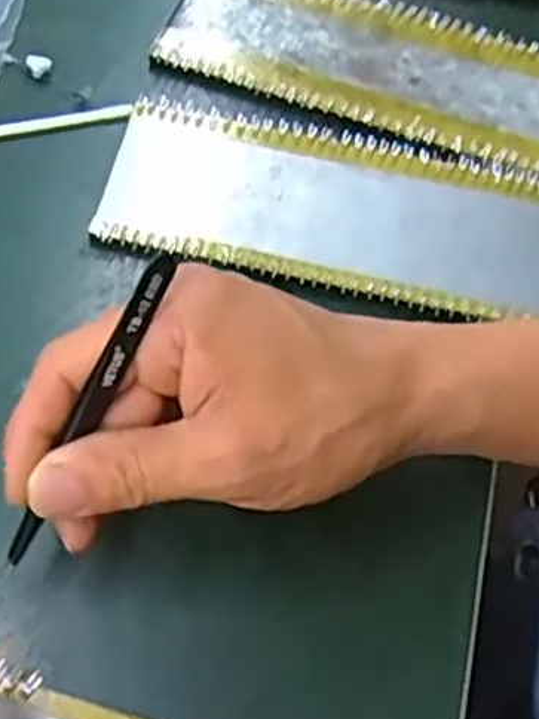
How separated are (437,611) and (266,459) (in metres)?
0.110

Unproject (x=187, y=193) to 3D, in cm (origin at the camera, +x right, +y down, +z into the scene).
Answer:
(-3.7, -7.3, 41.2)

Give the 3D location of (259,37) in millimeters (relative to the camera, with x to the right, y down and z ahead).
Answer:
(-7, -160, 472)

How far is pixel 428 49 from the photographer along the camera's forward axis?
47.8 cm

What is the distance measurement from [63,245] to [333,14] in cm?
19.4

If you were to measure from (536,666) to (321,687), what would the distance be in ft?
0.742

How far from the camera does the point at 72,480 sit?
0.274 m

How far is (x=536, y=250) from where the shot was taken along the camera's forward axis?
1.367ft

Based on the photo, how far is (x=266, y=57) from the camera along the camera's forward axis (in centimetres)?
46.3

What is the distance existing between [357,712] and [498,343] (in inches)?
5.32

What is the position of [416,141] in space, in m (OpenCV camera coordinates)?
(0.067, -0.100, 0.445)

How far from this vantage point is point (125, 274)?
0.396 m

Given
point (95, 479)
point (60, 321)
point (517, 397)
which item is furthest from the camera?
point (60, 321)

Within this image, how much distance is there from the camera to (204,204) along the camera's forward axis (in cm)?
41.0

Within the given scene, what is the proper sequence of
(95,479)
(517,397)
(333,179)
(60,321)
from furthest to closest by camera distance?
(333,179) → (60,321) → (517,397) → (95,479)

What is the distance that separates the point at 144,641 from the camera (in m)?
0.317

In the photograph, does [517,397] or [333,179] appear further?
[333,179]

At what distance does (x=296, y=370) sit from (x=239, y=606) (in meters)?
0.100

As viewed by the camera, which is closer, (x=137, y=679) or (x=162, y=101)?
(x=137, y=679)

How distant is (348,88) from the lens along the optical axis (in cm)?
45.7

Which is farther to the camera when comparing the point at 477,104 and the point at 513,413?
the point at 477,104

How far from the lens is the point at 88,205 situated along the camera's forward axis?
40.6cm

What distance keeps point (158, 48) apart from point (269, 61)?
0.056 meters
